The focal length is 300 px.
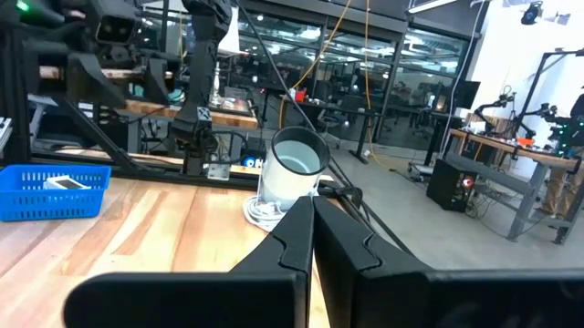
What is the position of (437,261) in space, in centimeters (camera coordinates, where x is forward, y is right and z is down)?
(225.9, 112.1, 77.0)

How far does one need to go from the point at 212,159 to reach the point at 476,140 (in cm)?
335.2

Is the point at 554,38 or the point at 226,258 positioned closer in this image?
the point at 226,258

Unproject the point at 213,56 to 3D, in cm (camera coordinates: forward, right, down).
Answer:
(65.2, -17.3, -23.1)

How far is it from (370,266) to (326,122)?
5111 millimetres

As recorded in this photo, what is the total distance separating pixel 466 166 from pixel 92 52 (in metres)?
3.736

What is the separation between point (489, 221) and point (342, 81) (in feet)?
9.613

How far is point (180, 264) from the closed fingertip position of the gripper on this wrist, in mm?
386

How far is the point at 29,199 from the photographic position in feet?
1.479

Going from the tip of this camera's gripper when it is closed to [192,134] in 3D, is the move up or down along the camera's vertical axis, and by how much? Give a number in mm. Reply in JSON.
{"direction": "up", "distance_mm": 78}

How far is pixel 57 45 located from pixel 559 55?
4621 mm

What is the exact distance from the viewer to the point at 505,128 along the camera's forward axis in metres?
3.348

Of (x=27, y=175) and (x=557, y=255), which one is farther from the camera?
(x=557, y=255)

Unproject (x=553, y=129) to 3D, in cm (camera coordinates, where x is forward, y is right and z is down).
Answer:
(300.7, 268.8, -32.7)

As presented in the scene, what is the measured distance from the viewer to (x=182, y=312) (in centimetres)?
3.5

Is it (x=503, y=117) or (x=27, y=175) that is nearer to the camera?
(x=27, y=175)

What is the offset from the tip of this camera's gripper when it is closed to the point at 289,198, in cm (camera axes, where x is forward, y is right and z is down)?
(45.5, -1.4, 5.0)

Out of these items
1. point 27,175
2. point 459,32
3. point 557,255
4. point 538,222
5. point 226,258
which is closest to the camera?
point 226,258

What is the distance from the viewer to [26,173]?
518 mm

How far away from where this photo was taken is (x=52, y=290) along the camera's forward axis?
0.345 meters

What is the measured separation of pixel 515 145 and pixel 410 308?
367.4cm

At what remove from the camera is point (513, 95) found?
3614mm

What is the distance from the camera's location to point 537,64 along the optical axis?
3.581 metres

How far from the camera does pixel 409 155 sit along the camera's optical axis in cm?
526.2

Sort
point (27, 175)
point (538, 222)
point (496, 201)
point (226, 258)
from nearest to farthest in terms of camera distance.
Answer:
point (226, 258)
point (27, 175)
point (538, 222)
point (496, 201)

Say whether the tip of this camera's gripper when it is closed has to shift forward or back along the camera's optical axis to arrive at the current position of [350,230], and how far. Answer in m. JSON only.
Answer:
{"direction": "back", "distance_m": 0.033}

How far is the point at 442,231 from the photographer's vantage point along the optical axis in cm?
279.8
